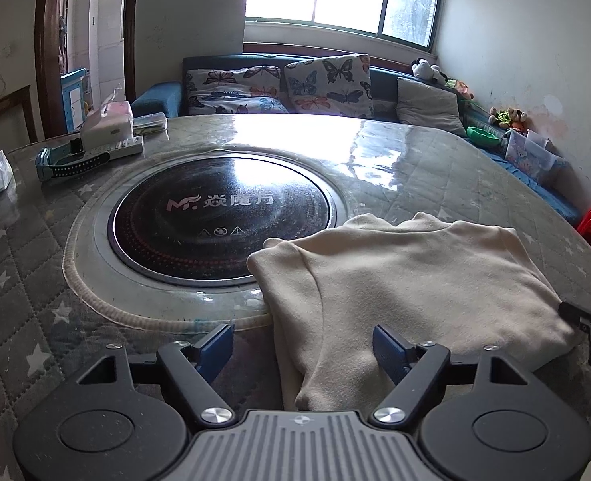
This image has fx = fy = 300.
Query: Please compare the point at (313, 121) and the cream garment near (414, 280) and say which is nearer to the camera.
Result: The cream garment near (414, 280)
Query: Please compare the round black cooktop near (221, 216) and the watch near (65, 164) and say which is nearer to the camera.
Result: The round black cooktop
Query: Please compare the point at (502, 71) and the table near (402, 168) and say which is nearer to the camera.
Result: The table near (402, 168)
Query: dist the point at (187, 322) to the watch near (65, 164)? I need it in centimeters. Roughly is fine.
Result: 35 cm
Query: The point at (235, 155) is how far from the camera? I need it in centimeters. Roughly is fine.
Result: 40 cm
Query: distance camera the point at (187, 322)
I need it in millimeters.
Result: 179 mm
